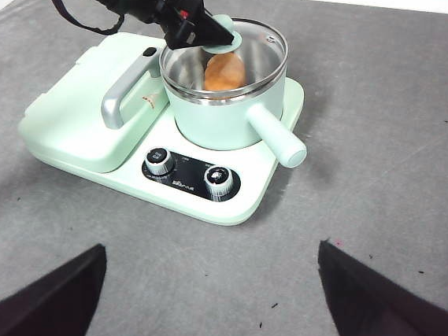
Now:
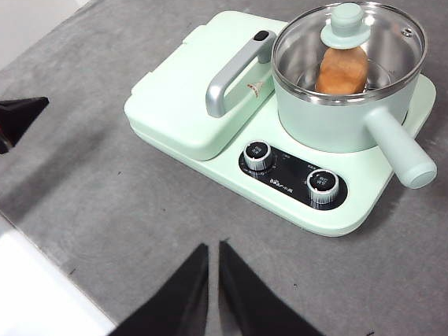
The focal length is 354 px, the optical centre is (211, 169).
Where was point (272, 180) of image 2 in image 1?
[174, 182]
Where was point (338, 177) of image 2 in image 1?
[230, 170]
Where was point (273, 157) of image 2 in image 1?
[174, 161]
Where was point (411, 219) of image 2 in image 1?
[297, 201]
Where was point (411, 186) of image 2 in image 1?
[288, 166]
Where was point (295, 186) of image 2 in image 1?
[196, 184]
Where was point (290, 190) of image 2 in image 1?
[192, 188]
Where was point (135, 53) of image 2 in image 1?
[27, 78]
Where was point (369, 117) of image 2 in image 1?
[250, 113]
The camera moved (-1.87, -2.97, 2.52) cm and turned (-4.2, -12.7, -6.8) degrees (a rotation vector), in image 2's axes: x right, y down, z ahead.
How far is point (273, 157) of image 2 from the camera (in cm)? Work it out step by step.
In image 1: (174, 161)
Lens distortion: small
Without the rotation = (174, 161) rotated by (4.2, 12.7, 6.8) degrees = (255, 135)
Parallax in y = 135 − 157 = -22 px
Pixels from centre = 135 − 169 = -34 px
Depth = (focal length × move down − pixels from centre × move ahead) ÷ parallax = (354 × (-2.97) − (-34) × 2.52) ÷ (-22) = (-1051.38 − (-85.68)) ÷ (-22) = -965.7 ÷ (-22) = 43.9 cm
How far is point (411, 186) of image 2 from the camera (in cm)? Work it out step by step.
In image 1: (288, 166)
Lens distortion: small
Without the rotation = (288, 166) rotated by (4.2, 12.7, 6.8) degrees = (377, 154)
Parallax in x = 377 − 411 = -34 px
Pixels from centre = 377 − 211 = 166 px
Depth = (focal length × move right − pixels from centre × move ahead) ÷ parallax = (354 × (-1.87) − 166 × 2.52) ÷ (-34) = (-661.98 − 418.32) ÷ (-34) = -1080.3 ÷ (-34) = 31.8 cm
